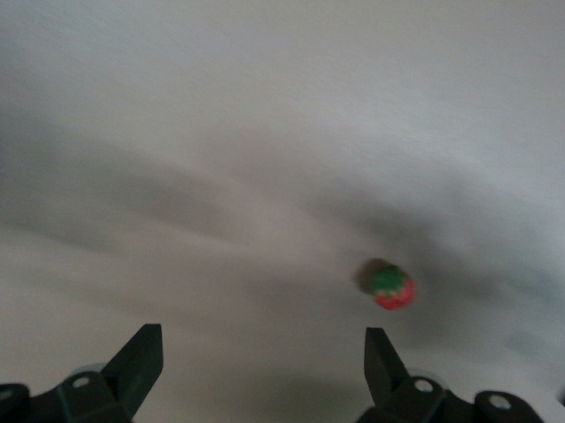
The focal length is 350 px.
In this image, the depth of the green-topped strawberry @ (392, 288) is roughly 24.1 centimetres.
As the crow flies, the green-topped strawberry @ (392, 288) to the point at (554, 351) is 21.2 centimetres.
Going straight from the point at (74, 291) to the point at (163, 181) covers 10.0 centimetres.
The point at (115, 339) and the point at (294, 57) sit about 23.0 centimetres from each other.
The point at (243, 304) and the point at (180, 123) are 13.5 centimetres apart.
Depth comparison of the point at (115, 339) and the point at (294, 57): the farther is the point at (115, 339).
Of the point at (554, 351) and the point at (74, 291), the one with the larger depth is the point at (554, 351).
